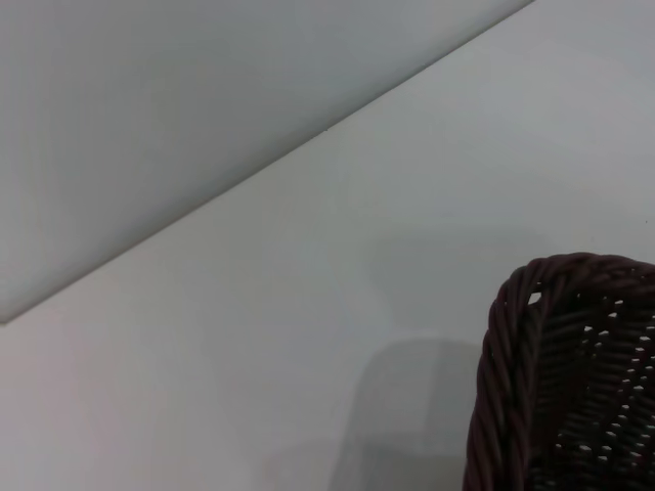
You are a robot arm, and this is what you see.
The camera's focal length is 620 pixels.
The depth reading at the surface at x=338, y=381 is 286 mm.
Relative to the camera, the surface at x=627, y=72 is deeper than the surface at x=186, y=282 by 63 mm.
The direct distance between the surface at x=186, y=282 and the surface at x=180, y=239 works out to 27 mm.
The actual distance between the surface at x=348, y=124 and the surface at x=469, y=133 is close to 72 mm.
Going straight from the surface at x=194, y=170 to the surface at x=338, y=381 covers 141 mm.
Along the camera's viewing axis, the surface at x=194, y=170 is 343 mm out.
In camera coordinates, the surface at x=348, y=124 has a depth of 381 mm.
